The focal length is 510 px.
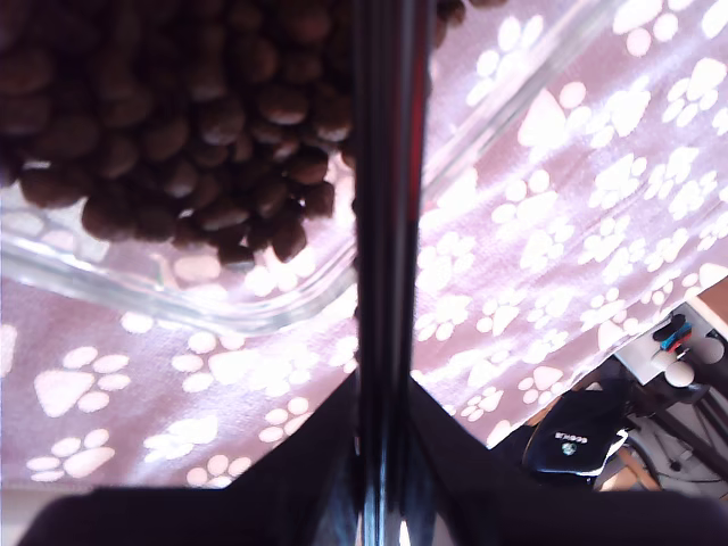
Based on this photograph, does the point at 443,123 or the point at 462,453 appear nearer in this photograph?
the point at 462,453

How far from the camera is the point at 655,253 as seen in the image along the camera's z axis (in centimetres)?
32.3

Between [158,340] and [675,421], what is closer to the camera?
[158,340]

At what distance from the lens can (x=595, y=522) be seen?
0.053 m

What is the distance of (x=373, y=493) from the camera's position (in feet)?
0.352

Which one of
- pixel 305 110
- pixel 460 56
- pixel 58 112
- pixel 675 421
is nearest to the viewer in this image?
pixel 58 112

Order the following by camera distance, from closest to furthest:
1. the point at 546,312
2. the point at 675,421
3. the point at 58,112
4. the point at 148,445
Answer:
the point at 58,112, the point at 148,445, the point at 546,312, the point at 675,421

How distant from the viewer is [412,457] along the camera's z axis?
9.7 centimetres

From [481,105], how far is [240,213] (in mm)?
111

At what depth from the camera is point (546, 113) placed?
7.85 inches

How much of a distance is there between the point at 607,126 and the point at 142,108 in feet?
0.649

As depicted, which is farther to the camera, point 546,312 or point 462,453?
point 546,312

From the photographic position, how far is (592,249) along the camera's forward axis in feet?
0.933

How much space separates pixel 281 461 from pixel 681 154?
26.3 cm

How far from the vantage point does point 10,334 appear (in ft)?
0.513

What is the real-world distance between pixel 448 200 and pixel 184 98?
134 millimetres

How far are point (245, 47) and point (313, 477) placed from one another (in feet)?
0.237

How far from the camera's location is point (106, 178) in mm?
88

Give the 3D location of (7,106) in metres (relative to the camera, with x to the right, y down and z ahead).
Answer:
(-0.052, -0.024, 0.073)

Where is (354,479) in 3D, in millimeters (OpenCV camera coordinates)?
(-3, 40, 102)

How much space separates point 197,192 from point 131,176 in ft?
0.041

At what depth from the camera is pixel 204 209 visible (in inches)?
4.07

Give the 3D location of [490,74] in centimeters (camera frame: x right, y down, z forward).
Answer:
(4.0, -6.8, 17.6)
